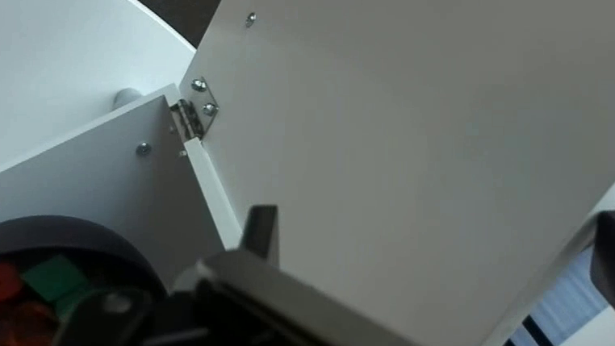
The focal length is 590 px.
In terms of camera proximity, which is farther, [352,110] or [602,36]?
[352,110]

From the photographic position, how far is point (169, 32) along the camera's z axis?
0.474m

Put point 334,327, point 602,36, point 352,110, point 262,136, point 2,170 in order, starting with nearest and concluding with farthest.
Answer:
point 334,327, point 602,36, point 352,110, point 262,136, point 2,170

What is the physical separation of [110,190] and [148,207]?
0.032 m

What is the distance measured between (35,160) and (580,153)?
34.0 cm

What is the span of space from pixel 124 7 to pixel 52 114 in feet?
0.345

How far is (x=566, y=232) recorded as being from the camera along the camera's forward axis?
0.509ft

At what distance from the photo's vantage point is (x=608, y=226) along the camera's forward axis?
0.151 meters

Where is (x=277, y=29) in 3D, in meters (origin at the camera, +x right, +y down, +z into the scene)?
(-0.016, -0.077, 0.315)

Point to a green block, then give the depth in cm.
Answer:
(52,277), 43.8 cm

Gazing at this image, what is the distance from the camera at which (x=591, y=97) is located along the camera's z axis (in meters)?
0.156

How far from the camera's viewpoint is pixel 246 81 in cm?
33.5

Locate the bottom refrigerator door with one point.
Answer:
(453,52)

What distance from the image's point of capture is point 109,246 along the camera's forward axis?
1.376 feet

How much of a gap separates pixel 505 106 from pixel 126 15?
356mm

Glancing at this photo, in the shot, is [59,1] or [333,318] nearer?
[333,318]

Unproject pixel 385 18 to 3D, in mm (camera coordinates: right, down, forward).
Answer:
(32, -63, 237)

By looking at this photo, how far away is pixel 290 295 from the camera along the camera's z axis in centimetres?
10.1

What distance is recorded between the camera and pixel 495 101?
183 millimetres
